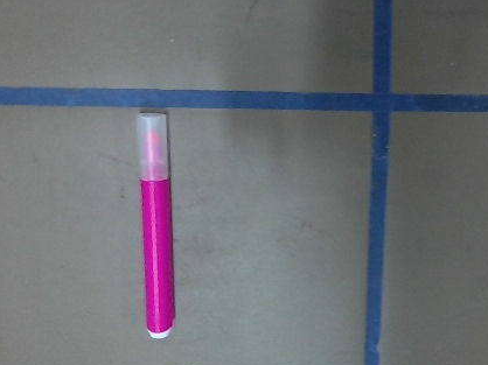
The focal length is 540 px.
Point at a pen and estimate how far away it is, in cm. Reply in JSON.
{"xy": [150, 123], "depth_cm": 29.3}
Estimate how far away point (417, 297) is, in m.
0.342
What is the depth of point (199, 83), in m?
0.297
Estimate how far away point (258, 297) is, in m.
0.334
